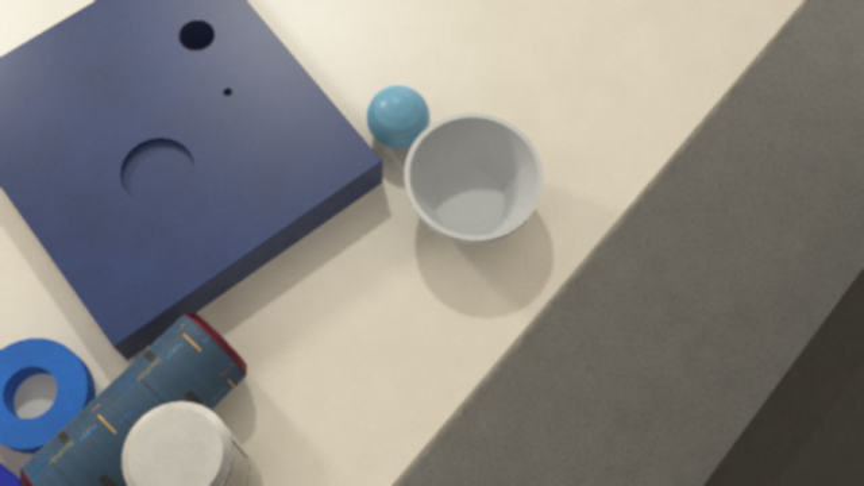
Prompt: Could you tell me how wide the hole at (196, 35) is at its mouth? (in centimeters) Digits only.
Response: 2.4

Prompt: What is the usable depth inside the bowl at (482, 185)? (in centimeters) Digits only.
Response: 4.3

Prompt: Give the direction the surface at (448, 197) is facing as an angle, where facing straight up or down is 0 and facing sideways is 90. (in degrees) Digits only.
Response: 0

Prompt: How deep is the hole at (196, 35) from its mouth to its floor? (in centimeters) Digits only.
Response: 2.8

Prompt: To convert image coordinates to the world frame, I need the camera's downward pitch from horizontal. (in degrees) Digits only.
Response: 69

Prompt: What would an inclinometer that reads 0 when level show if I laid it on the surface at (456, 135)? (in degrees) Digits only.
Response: 71

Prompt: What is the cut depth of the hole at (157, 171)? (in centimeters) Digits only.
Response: 0.5

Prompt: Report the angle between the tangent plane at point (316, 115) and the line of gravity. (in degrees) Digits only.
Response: 90

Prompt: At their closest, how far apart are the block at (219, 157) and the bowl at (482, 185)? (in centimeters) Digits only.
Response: 1.7

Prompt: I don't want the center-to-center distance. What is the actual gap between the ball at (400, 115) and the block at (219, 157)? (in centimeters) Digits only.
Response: 1.0

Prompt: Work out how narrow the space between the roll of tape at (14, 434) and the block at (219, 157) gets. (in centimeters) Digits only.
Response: 2.1

